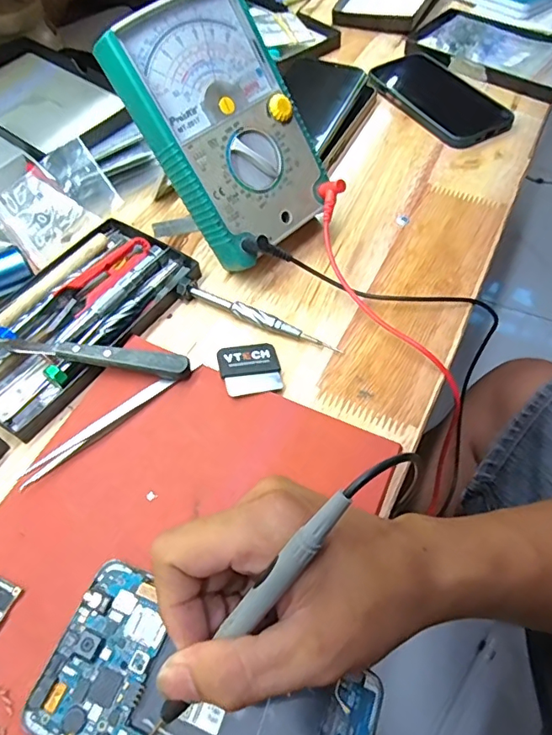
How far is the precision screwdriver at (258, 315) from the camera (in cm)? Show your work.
Opposite edges: (179, 283), (338, 351)
Actual size across the view ≈ 12.3 cm
Size in pixels = √((338 - 179)² + (351 - 283)²) = 173 px
Focal length ≈ 500 px
Distance from the camera = focal length × actual size / size in pixels = 500 × 12.3 / 173 = 35.5 cm
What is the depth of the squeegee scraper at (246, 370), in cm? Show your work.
Opposite edges: (220, 374), (280, 366)
Actual size across the view ≈ 4.0 cm
Size in pixels = √((280 - 220)² + (374 - 366)²) = 61 px
Distance from the camera = focal length × actual size / size in pixels = 500 × 4.0 / 61 = 32.8 cm
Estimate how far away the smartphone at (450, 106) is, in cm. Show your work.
Opposite edges: (383, 64), (493, 137)
Actual size across the view ≈ 13.3 cm
Size in pixels = √((493 - 383)² + (137 - 64)²) = 132 px
Distance from the camera = focal length × actual size / size in pixels = 500 × 13.3 / 132 = 50.4 cm
